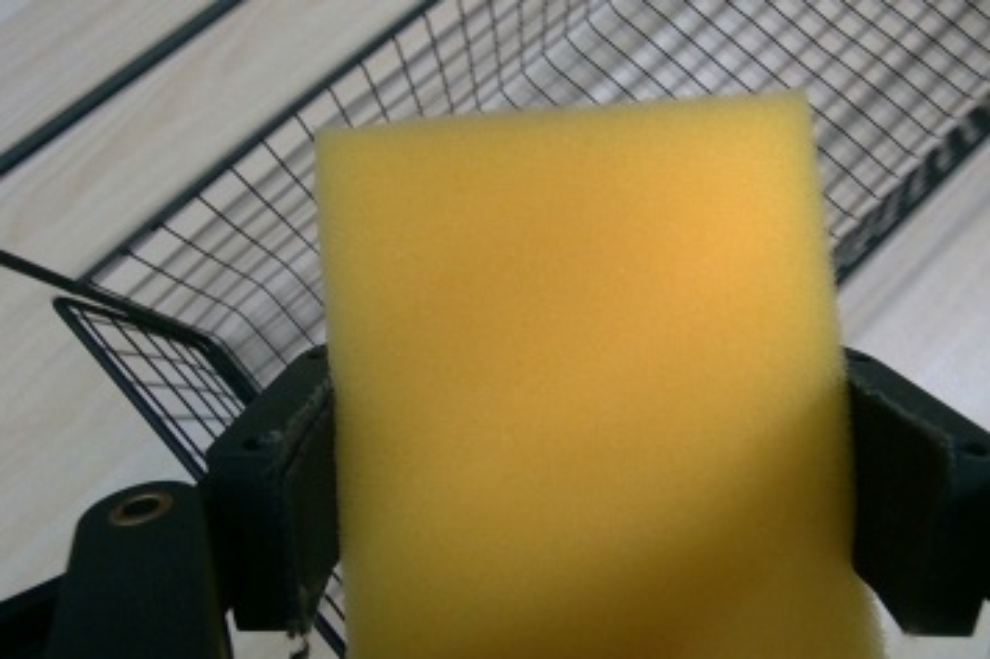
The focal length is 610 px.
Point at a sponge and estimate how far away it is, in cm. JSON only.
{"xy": [577, 376], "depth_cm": 7.1}
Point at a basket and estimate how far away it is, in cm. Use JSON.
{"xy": [913, 126], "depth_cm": 25.6}
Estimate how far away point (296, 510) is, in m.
0.066
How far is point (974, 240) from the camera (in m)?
0.247
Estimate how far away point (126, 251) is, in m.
0.171
